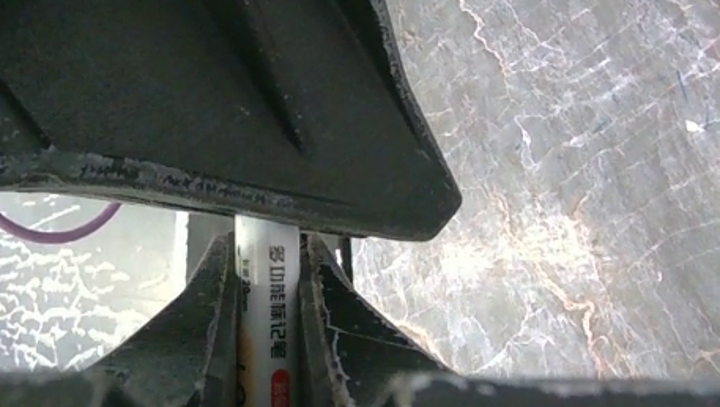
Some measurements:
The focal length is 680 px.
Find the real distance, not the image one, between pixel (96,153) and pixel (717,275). approximately 9.5 in
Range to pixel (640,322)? approximately 10.6 in
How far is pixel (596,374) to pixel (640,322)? approximately 1.0 in
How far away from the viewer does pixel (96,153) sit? approximately 3.3 in
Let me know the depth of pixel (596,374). approximately 10.8 in
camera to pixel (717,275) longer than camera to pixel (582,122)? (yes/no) no
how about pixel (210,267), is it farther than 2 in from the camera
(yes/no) yes
